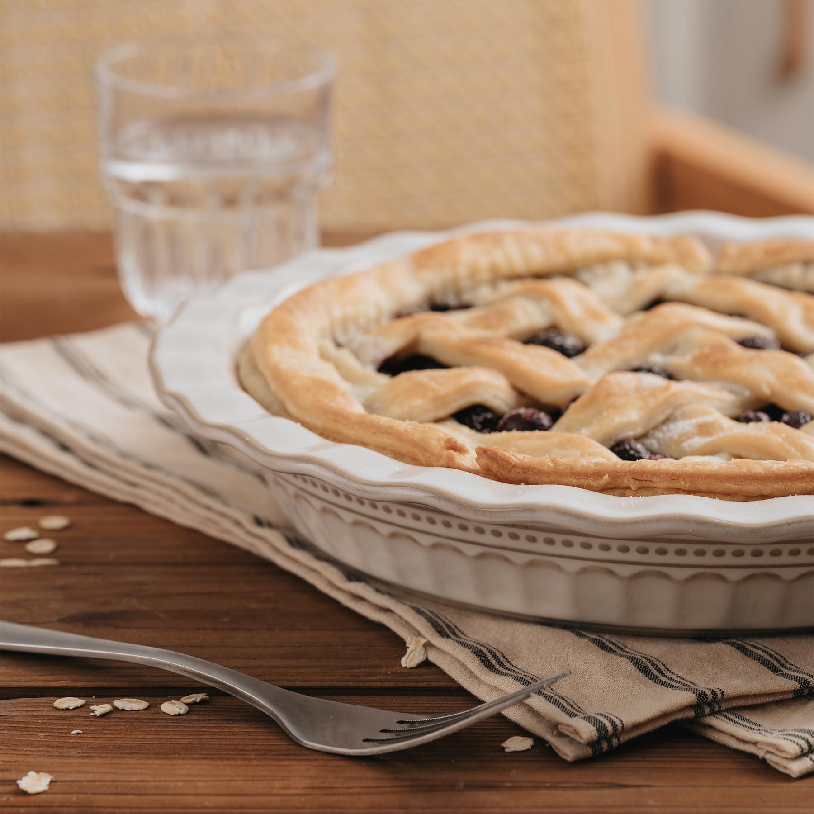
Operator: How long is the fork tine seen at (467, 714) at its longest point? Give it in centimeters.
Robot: About 4.6 centimeters
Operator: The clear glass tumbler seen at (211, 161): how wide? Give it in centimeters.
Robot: About 8.7 centimeters
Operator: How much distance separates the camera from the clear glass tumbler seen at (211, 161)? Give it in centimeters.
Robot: About 64.6 centimeters
